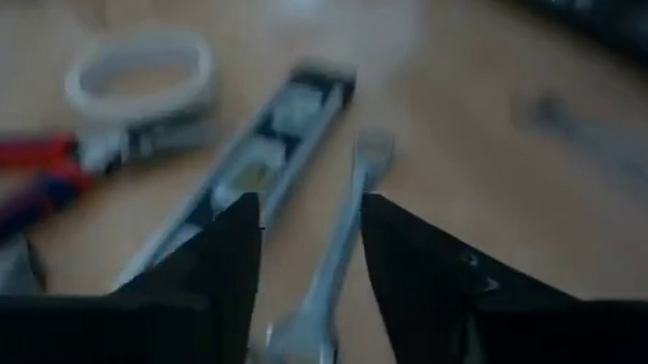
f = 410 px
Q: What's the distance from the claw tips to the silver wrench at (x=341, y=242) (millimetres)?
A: 89 mm
